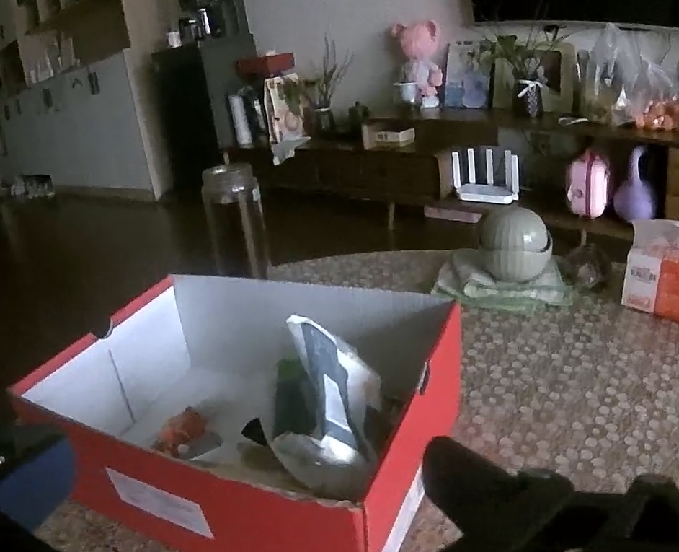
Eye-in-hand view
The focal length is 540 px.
[INFO] farther object (point (43, 33) | point (620, 484)): point (43, 33)
[INFO] point (672, 58) to point (43, 33) straight line: 4.2m
[INFO] further back: point (264, 30) or point (83, 496): point (264, 30)
[INFO] point (159, 151) z distance from camera: 3.1m
